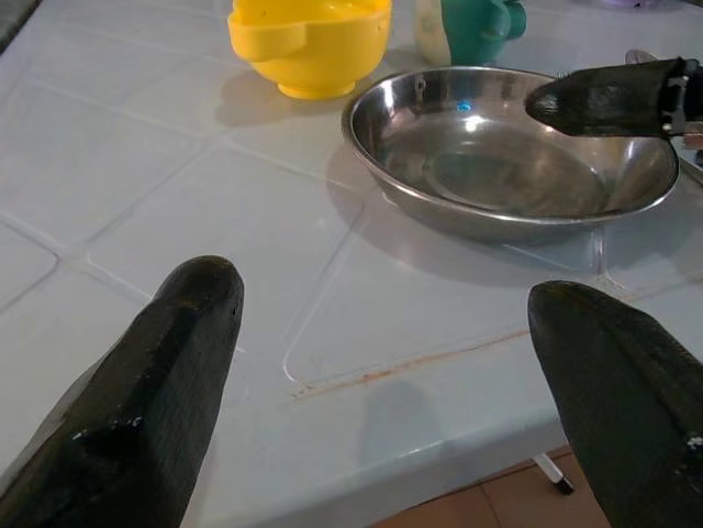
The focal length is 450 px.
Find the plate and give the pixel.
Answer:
(505, 165)

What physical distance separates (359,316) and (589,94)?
0.155 metres

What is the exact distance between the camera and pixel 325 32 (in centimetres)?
26.8

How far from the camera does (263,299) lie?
6.95 inches

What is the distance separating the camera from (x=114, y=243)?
0.203m

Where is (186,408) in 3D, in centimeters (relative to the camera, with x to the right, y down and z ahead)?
(-2.6, 2.2, 6.9)

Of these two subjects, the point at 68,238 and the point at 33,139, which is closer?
the point at 68,238

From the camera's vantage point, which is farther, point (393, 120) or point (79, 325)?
point (393, 120)

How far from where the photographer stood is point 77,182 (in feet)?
0.800

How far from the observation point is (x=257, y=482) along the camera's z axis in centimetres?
12.4

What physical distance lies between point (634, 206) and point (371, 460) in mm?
149

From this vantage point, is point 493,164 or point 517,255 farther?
point 493,164

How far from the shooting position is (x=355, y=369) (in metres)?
0.153

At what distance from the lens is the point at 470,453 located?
0.467 ft

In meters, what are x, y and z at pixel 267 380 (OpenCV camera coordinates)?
(-0.029, 0.039, 0.149)

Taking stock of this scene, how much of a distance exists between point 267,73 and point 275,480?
25.2cm

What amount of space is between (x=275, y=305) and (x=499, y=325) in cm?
8.6

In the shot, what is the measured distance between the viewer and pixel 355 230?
0.683 ft
